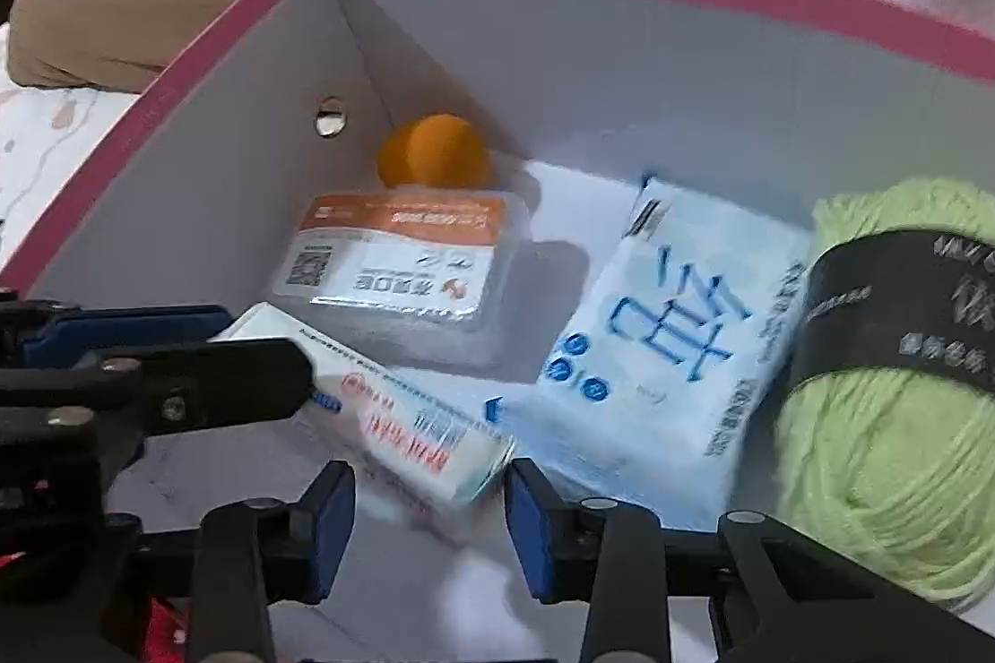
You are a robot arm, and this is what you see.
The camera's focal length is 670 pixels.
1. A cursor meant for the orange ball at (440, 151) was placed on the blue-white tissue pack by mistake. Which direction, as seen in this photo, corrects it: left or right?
left
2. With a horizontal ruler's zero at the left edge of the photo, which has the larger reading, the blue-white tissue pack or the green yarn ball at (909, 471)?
the green yarn ball
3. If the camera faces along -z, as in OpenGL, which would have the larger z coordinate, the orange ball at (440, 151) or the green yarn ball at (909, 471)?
the green yarn ball
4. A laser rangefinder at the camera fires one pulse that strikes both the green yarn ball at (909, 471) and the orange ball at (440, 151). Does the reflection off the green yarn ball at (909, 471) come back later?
no
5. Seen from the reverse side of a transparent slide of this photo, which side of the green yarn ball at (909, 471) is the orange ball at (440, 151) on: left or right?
right
